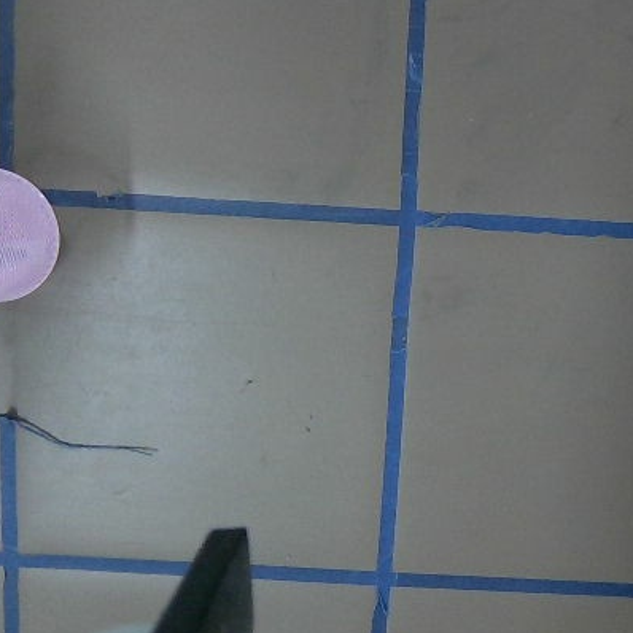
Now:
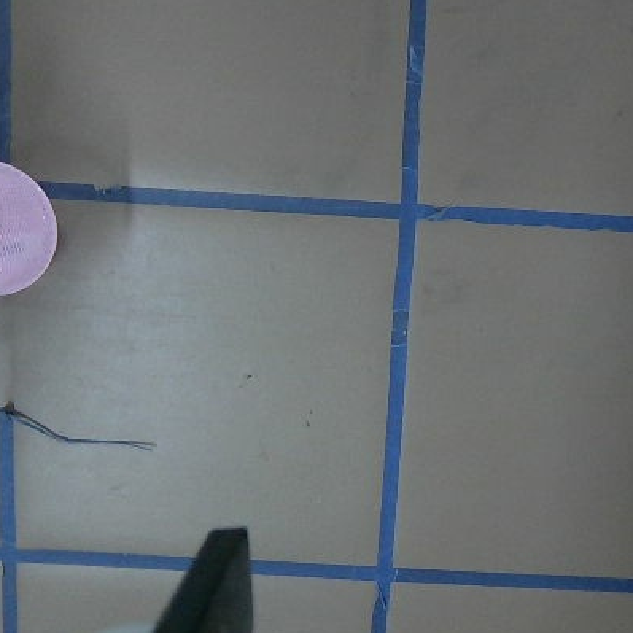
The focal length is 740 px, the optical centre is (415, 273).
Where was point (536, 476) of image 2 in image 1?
[535, 481]
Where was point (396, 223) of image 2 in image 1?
[396, 230]
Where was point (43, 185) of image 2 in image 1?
[46, 192]
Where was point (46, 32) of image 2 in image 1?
[49, 41]
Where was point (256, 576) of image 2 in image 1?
[257, 581]
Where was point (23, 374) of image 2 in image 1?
[25, 380]
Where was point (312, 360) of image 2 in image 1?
[312, 365]
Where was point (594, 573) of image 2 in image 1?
[593, 578]
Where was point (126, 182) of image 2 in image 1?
[128, 189]
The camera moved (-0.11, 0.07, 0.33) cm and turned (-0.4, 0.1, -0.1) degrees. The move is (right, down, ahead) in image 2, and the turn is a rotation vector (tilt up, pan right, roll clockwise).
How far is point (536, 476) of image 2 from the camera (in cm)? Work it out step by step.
In image 1: (535, 481)
Lens distortion: small
Corrected for the turn = (535, 481) rotated by (0.4, -0.1, 0.1) degrees = (533, 476)
Disparity in x = 533 - 536 = -3 px, too small to triangulate
Estimated depth ≈ 48.1 cm
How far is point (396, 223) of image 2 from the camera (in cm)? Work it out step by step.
In image 1: (396, 230)
Lens distortion: small
Corrected for the turn = (396, 230) rotated by (0.4, -0.1, 0.1) degrees = (395, 225)
Disparity in y = 225 - 223 = 2 px, too small to triangulate
Estimated depth ≈ 45.4 cm
